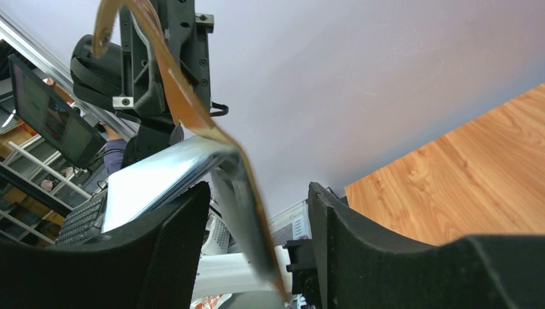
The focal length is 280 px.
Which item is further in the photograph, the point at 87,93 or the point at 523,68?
the point at 523,68

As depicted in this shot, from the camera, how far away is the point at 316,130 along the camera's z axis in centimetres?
68.6

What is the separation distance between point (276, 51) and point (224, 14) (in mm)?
128

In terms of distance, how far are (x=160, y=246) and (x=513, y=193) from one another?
1.898 ft

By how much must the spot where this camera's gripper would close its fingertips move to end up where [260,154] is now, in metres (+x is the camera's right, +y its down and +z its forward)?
(-0.019, -0.016, 0.580)

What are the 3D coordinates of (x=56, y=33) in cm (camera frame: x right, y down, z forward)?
(-46.0, -25.7, 58.9)

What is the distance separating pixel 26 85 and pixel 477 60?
915mm

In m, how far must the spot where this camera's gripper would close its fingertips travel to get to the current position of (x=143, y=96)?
0.127

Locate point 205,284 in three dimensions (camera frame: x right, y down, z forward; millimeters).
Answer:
(-103, 210, 441)

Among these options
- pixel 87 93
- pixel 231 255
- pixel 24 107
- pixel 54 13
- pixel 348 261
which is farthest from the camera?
pixel 24 107

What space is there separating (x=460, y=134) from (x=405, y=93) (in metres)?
0.151

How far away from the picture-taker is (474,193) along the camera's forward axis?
0.499 m

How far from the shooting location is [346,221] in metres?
0.091

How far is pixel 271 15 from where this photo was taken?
0.554 meters

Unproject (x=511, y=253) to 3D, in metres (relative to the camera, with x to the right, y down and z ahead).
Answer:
(0.029, 0.012, 0.033)

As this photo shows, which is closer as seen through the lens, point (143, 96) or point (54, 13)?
point (143, 96)

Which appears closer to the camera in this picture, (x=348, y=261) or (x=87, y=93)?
(x=348, y=261)

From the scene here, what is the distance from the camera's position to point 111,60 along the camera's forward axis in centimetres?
28.1

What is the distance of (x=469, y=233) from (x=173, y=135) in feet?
1.612

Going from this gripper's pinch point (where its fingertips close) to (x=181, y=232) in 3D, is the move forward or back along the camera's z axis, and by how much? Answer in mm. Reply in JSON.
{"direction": "back", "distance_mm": 49}

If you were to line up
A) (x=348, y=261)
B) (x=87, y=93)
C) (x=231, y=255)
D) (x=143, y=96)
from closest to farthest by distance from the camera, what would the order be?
(x=348, y=261)
(x=143, y=96)
(x=87, y=93)
(x=231, y=255)

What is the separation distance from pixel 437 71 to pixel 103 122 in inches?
30.60

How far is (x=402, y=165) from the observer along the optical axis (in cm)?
66.2

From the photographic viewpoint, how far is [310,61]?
59.9cm

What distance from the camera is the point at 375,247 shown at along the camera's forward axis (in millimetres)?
64

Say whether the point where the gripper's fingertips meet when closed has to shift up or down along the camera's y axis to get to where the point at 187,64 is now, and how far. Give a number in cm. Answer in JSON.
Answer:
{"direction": "up", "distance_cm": 9.3}

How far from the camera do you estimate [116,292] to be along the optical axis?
0.061 m
